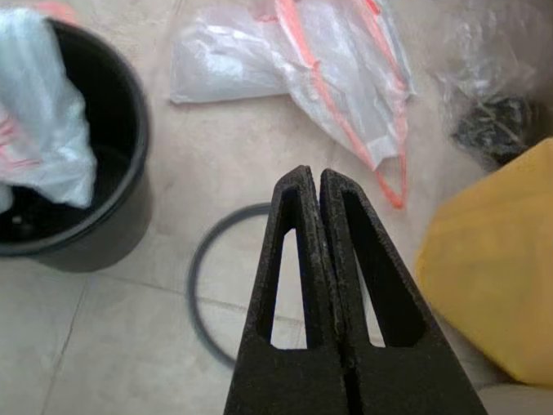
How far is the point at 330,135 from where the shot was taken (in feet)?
2.707

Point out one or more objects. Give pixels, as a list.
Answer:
- grey hoop (193, 282)

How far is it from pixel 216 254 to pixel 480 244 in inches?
14.30

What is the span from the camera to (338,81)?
74.8cm

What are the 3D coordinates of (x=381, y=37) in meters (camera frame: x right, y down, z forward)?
(0.151, -0.242, 0.741)

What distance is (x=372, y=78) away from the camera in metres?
0.754

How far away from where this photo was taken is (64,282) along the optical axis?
2.401 ft

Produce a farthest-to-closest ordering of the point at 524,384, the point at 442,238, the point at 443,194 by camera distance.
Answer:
1. the point at 443,194
2. the point at 442,238
3. the point at 524,384

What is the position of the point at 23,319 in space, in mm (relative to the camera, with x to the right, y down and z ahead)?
(-348, 154, 713)

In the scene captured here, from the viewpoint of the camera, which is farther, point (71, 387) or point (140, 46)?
point (140, 46)

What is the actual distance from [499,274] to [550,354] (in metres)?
0.118

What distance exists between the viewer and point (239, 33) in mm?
744

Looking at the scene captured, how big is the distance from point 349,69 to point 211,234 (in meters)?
0.313

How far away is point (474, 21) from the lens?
78.0cm

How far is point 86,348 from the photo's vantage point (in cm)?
71.2

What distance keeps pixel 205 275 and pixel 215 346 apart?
0.101 m

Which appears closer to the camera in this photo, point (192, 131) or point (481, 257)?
point (481, 257)

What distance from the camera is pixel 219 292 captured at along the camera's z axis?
2.462 feet
